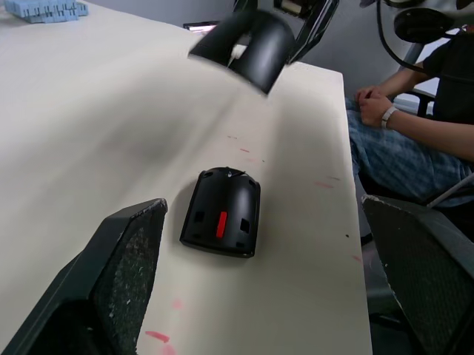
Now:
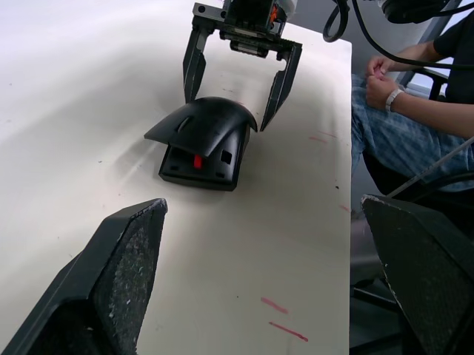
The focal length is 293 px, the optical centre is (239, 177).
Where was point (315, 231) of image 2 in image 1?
[333, 287]
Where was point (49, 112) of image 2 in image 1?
[66, 179]
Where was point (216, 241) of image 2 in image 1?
[241, 308]
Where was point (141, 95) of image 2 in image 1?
[151, 152]
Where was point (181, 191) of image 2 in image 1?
[202, 256]
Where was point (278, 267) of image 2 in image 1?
[302, 331]
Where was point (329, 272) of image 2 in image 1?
[351, 332]
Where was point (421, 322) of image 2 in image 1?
on the gripper
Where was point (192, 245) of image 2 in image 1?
[219, 316]
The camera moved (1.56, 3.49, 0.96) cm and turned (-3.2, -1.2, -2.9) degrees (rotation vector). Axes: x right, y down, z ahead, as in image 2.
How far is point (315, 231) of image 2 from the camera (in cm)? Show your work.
In image 1: (333, 287)
Lens distortion: small
Without the rotation = (333, 287) rotated by (3.2, 1.2, 2.9) degrees = (333, 274)
Shift in y = 274 - 231 = 43 px
Pixels from centre = 274 - 177 = 97 px
Depth = (focal length * move down - pixels from centre * move ahead) / shift = (293 * 3.49 - 97 * 0.96) / 43 = (1022.57 - 93.12) / 43 = 929.45 / 43 = 21.6 cm
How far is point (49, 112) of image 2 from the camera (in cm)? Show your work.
In image 1: (66, 179)
Lens distortion: small
Without the rotation = (66, 179) rotated by (3.2, 1.2, 2.9) degrees = (74, 154)
Shift in y = 154 - 112 = 42 px
Pixels from centre = 154 - 177 = -23 px
Depth = (focal length * move down - pixels from centre * move ahead) / shift = (293 * 3.49 - (-23) * 0.96) / 42 = (1022.57 - (-22.08)) / 42 = 1044.65 / 42 = 24.9 cm
